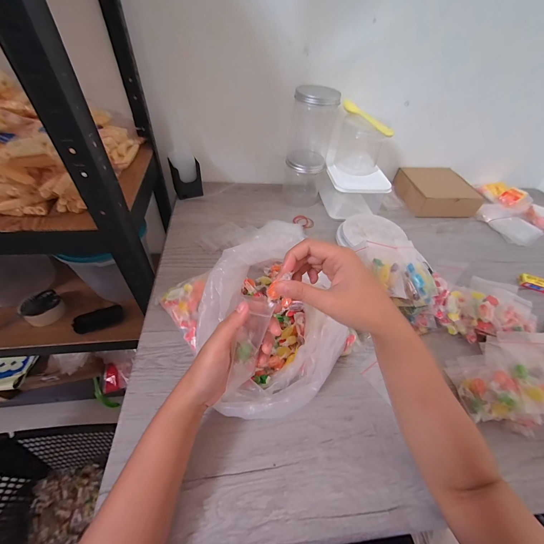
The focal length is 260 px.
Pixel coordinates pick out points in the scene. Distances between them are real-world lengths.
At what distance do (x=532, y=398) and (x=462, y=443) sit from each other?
5.94 inches

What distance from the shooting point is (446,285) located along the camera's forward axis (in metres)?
0.436

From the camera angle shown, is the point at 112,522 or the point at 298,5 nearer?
the point at 112,522

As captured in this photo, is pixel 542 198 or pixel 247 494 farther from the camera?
pixel 542 198

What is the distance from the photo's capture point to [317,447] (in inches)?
12.35

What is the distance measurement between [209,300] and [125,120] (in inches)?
20.03

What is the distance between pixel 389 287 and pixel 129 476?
13.96 inches

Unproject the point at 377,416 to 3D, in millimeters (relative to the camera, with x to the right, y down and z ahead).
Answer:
(138, 189, 341)

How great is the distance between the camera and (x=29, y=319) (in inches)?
26.27

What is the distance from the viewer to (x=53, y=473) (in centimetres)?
79.7

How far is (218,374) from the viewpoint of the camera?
23.4cm

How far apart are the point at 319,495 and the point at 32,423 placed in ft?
4.023

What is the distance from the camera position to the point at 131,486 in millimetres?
221

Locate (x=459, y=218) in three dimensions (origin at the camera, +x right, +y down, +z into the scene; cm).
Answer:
(47.0, -13.5, 65.3)

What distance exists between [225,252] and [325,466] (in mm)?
279

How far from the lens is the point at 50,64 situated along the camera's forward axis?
0.833ft

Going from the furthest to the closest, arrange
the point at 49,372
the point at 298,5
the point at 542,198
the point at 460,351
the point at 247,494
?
the point at 49,372 > the point at 542,198 > the point at 298,5 > the point at 460,351 > the point at 247,494

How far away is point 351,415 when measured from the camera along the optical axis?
0.341 m

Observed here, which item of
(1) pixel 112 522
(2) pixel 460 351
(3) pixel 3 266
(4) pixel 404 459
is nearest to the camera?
(1) pixel 112 522

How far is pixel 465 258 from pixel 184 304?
1.958 feet

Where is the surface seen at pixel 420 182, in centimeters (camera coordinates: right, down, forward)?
(37.8, -22.9, 66.5)

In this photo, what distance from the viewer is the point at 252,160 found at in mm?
658
